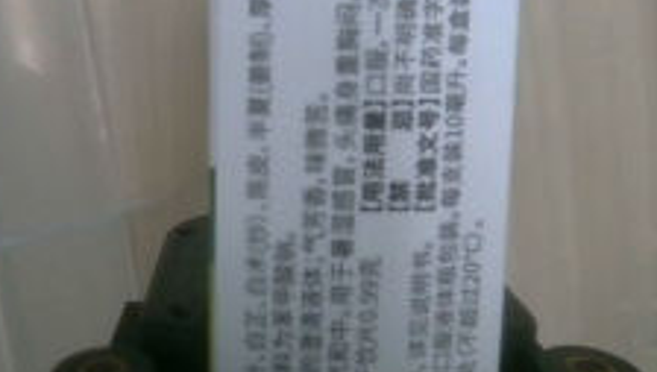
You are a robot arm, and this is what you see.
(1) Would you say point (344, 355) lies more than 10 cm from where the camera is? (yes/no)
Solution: No.
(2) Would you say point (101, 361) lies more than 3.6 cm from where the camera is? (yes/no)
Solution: Yes.
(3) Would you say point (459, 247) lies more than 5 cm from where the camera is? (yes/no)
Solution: Yes.
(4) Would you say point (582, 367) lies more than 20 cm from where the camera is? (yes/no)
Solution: No.
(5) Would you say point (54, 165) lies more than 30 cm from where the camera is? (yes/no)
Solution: No.
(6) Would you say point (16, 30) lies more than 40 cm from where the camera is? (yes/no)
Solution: No.
